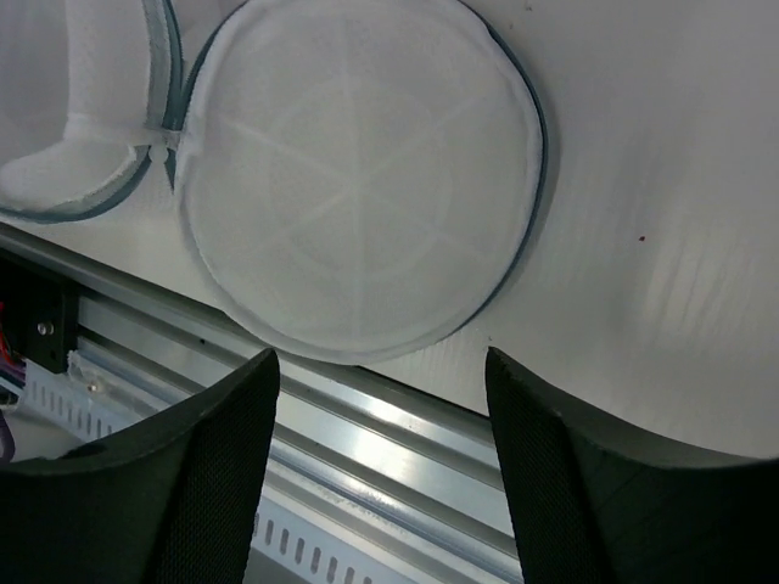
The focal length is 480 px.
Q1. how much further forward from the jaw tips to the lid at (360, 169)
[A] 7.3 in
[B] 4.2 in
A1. [B] 4.2 in

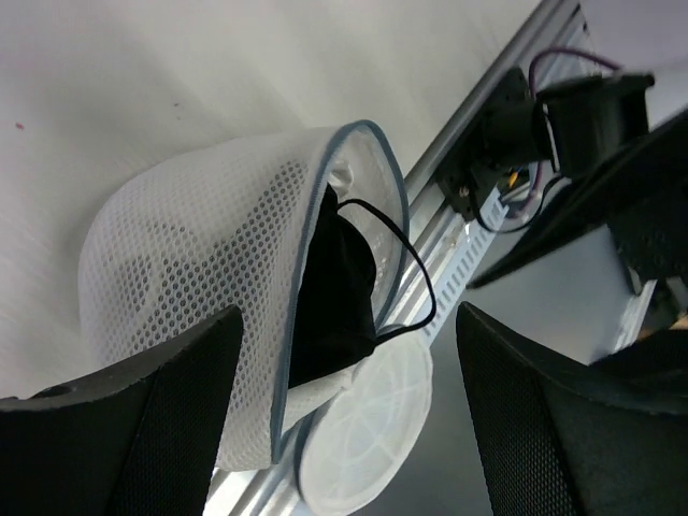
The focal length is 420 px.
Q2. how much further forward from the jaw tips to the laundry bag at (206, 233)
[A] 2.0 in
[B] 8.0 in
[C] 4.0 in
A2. [A] 2.0 in

